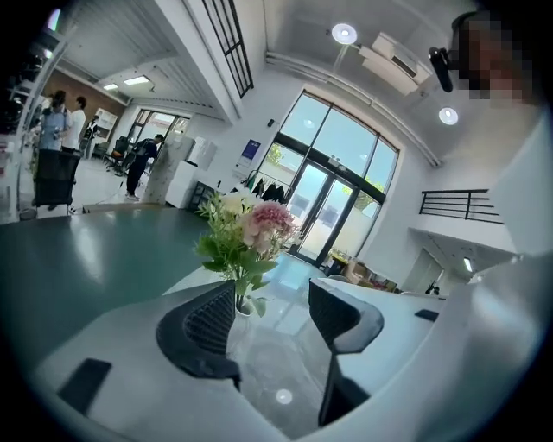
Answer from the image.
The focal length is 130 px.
Q1. Distance of the spot at pixel (384, 165) relative to the spot at pixel (343, 145) (meters)? Answer in a sentence.
A1. The distance from the spot at pixel (343, 145) to the spot at pixel (384, 165) is 1.61 m.

Q2. How far back from the lens is the spot at pixel (384, 165) (meters)? Answer in a sentence.
A2. In camera coordinates, the spot at pixel (384, 165) has a depth of 3.32 m.

Q3. The spot at pixel (295, 257) and the spot at pixel (191, 173): which is further from the camera? Answer in a sentence.
A3. For the spot at pixel (295, 257) versus the spot at pixel (191, 173), the deeper object is the spot at pixel (295, 257).

